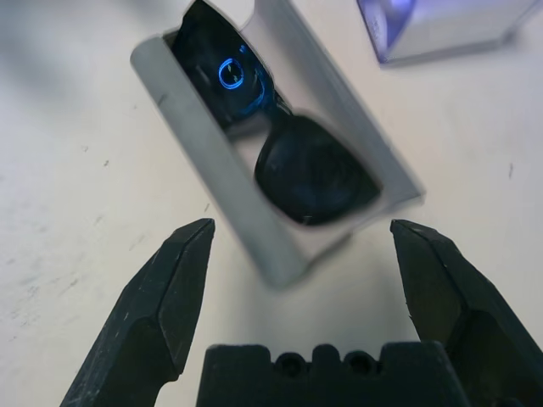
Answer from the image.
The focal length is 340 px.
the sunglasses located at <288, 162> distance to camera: 6.8 in
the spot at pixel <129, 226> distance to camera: 7.3 in
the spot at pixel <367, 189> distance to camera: 7.0 in
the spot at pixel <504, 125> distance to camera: 9.1 in
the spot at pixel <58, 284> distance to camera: 6.9 in
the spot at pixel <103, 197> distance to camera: 7.4 in
